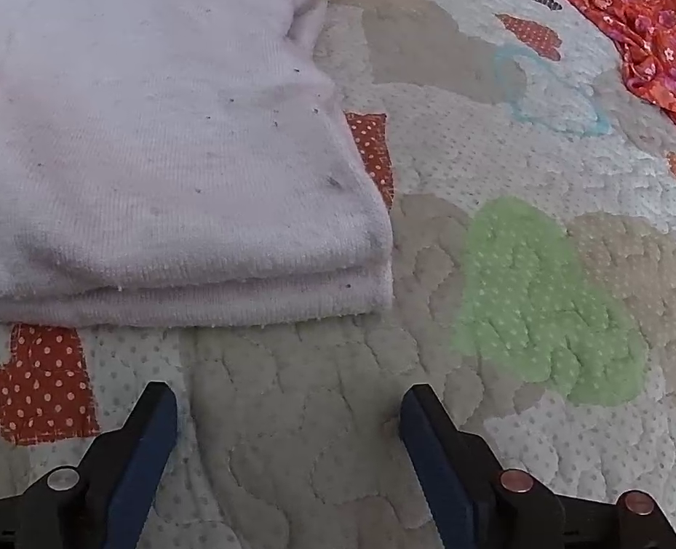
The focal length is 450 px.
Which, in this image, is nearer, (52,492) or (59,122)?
(52,492)

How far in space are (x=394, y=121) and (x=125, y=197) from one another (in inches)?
5.42

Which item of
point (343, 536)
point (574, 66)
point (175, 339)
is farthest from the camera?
point (574, 66)

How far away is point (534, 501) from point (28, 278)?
0.13 meters

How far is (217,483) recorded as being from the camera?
10.7 cm

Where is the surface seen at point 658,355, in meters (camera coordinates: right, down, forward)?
(0.138, 0.034, 0.153)

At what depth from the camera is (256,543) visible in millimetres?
100

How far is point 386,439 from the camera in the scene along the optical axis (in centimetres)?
12.1

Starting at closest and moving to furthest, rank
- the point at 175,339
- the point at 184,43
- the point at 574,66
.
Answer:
the point at 175,339, the point at 184,43, the point at 574,66

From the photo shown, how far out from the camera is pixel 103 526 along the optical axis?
5.9 centimetres

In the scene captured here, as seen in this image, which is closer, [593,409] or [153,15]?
[593,409]

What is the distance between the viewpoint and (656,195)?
0.713ft

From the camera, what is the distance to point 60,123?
117mm

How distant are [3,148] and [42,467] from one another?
0.09 meters

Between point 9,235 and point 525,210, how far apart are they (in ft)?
0.64

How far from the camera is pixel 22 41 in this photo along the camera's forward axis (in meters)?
0.14

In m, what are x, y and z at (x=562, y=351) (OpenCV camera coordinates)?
(0.082, 0.028, 0.147)

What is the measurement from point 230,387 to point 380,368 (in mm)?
45

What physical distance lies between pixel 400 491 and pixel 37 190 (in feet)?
0.43

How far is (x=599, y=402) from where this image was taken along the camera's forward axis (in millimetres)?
137

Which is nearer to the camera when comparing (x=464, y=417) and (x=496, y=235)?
(x=464, y=417)

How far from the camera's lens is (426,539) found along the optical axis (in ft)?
0.35

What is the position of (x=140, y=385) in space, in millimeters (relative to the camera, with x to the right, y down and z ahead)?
(-57, 33, 118)
